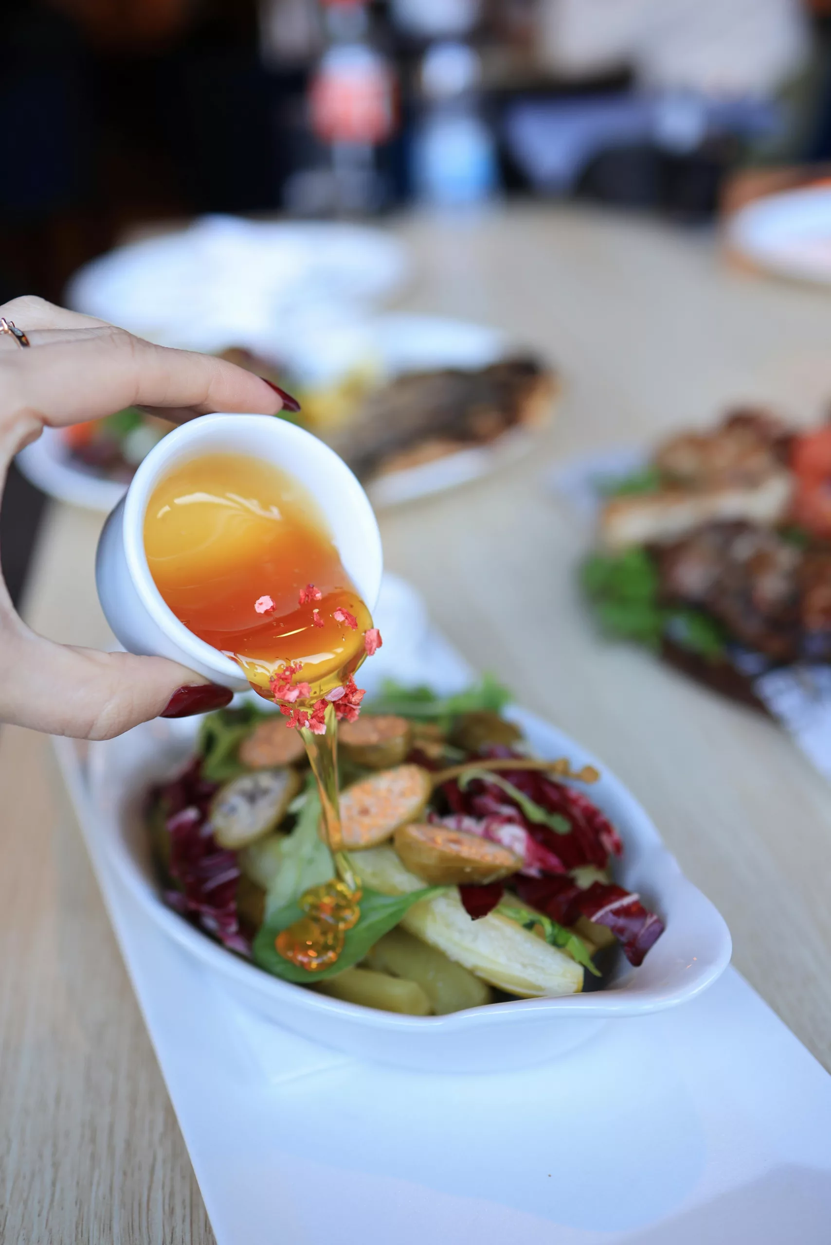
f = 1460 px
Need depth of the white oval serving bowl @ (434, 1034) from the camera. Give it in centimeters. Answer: 37.6 cm.
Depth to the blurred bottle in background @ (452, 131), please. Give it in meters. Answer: 1.475 m.
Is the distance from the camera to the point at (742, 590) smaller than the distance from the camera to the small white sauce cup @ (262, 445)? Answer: No.
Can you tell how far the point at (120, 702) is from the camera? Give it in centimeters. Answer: 35.2 cm.
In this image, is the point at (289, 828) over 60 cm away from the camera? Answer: No.
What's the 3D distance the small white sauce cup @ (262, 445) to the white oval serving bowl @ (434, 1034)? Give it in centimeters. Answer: 16.2 cm.
